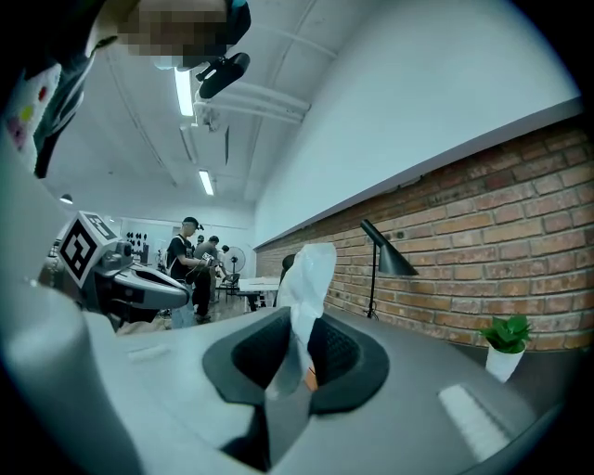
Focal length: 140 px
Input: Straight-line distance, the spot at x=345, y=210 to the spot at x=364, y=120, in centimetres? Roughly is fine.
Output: roughly 59 cm
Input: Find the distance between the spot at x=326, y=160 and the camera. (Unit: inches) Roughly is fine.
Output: roughly 39 in
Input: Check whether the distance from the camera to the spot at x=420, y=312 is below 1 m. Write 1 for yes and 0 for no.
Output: 1
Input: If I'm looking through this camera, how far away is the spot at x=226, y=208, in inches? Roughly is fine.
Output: roughly 173 in
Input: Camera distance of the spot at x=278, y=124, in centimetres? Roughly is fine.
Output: roughly 190 cm
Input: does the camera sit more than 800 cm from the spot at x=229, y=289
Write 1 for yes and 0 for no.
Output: 0
